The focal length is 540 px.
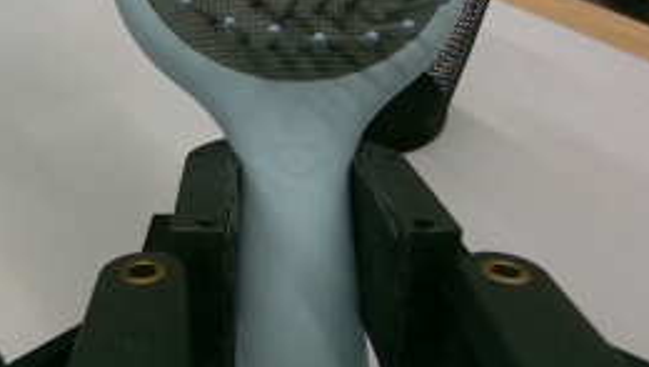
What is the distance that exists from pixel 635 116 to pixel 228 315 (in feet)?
1.031

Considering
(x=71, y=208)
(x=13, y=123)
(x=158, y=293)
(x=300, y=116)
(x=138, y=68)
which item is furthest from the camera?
(x=138, y=68)

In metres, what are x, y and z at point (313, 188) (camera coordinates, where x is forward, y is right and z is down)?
(0.092, -0.002, 0.001)

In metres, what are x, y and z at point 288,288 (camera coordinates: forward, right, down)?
(0.089, -0.006, 0.017)

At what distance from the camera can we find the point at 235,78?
0.090 meters

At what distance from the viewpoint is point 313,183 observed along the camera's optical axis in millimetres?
92

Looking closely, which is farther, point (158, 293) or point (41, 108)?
point (41, 108)

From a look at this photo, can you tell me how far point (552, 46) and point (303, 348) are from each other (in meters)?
0.339

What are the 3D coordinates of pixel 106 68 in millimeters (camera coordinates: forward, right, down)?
(295, -126, -66)

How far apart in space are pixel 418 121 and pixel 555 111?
0.096m

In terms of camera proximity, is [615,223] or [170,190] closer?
[170,190]

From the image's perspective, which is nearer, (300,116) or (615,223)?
(300,116)

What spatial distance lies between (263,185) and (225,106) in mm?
15

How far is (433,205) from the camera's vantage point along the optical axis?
3.27 inches

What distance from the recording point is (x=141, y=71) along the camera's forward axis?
298 mm

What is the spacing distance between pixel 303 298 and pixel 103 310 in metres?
0.036

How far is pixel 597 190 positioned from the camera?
279mm

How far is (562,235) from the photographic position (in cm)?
25.6

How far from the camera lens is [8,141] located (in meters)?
0.246

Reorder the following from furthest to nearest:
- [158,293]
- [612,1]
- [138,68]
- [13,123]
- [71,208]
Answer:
[612,1]
[138,68]
[13,123]
[71,208]
[158,293]

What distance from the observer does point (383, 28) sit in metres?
0.095

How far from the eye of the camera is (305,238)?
91mm
